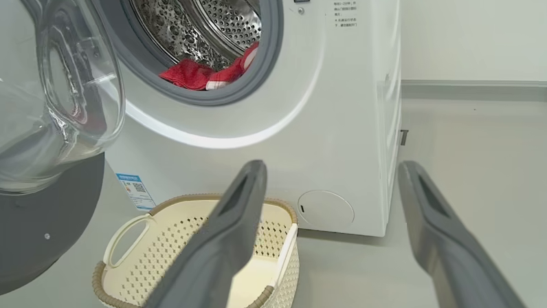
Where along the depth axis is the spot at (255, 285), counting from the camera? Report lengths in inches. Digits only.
23.7
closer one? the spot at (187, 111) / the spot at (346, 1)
spot at (346, 1)
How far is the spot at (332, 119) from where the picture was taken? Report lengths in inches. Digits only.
19.0
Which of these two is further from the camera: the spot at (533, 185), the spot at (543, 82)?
spot at (543, 82)
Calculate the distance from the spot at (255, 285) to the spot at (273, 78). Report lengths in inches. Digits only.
13.9
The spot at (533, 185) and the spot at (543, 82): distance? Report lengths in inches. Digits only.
15.0
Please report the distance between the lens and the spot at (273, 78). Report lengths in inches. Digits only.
19.6
